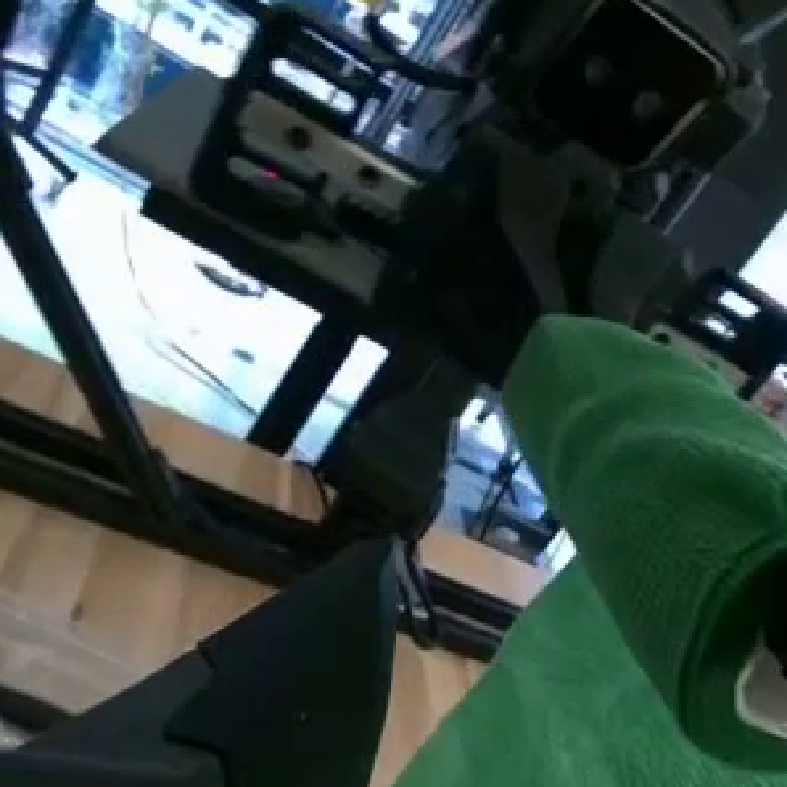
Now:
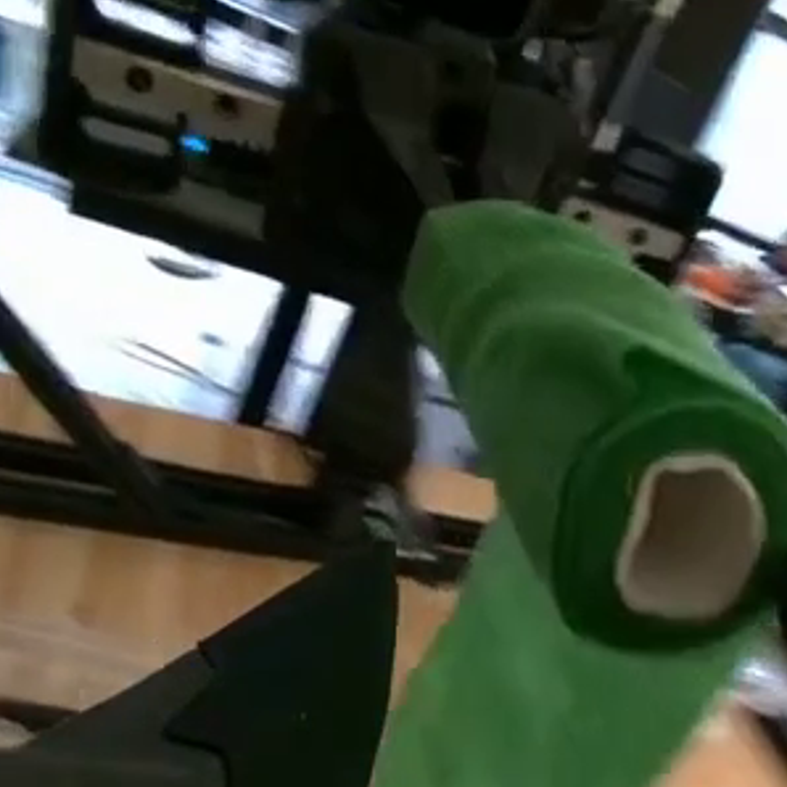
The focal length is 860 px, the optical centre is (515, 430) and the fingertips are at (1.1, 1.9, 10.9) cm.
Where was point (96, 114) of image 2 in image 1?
[244, 156]
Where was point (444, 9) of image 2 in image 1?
[585, 134]
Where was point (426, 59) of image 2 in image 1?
[564, 178]
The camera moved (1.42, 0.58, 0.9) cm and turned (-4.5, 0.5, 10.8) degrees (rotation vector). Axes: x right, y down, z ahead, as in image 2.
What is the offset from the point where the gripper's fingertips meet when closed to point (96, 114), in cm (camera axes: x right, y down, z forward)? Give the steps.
Match in image 1: (244, 156)
Lens distortion: small
Without the rotation = (244, 156) rotated by (4.5, -0.5, -10.8) degrees = (174, 138)
Parallax in x = 174 − 96 = 78 px
Pixels from centre = 174 − 515 = -341 px
Depth = (focal length × move right − pixels from centre × move ahead) ÷ parallax = (860 × 1.42 − (-341) × 0.9) ÷ 78 = (1221.2 − (-306.9)) ÷ 78 = 1528.1 ÷ 78 = 19.6 cm
Right of the camera ≈ -9.7 cm
Down from the camera ≈ -7.3 cm
From the fingertips = (right, down, depth) − fingertips = (-9.7, -7.3, 19.6) − (1.1, 1.9, 10.9) = (-10.8, -9.2, 8.7) cm
Would the fingertips close on that exact spot? no
